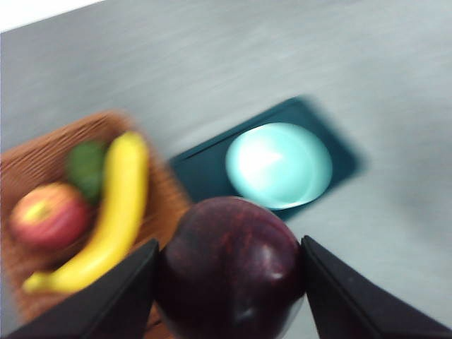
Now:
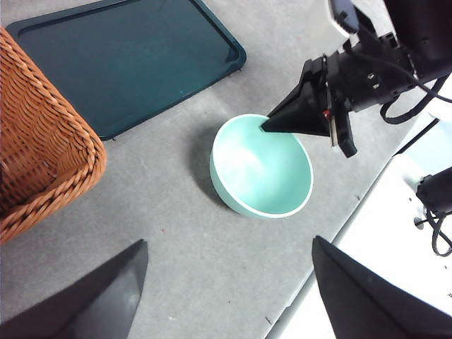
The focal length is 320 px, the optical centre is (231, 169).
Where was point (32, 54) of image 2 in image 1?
[188, 180]
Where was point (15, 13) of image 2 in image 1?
[178, 145]
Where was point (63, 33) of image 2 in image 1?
[210, 160]
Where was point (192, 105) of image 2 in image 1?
[308, 218]
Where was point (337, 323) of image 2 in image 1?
on the gripper
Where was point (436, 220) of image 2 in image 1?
out of view
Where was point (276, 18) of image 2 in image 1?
[403, 114]
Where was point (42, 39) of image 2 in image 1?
[195, 167]
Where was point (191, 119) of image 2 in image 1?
[307, 232]
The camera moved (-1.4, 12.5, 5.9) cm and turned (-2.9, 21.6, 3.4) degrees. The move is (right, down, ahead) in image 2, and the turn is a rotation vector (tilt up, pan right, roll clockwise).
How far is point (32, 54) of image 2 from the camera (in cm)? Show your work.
Same point in image 1: (188, 180)
Lens distortion: small
Without the rotation = (188, 180) rotated by (2.9, -21.6, -3.4) degrees = (52, 171)
Parallax in y = 171 - 54 = 117 px
Pixels from centre = 171 - 169 = 2 px
Depth = (focal length * move down - pixels from centre * move ahead) / parallax = (320 * 12.5 - 2 * 5.9) / 117 = (4000 - 11.8) / 117 = 3988.2 / 117 = 34.1 cm
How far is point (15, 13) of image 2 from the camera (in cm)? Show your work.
Same point in image 1: (178, 145)
Lens distortion: small
Without the rotation = (178, 145) rotated by (2.9, -21.6, -3.4) degrees = (36, 131)
Parallax in y = 131 - 13 = 118 px
Pixels from centre = 131 - 169 = -38 px
Depth = (focal length * move down - pixels from centre * move ahead) / parallax = (320 * 12.5 - (-38) * 5.9) / 118 = (4000 - (-224.2)) / 118 = 4224.2 / 118 = 35.8 cm
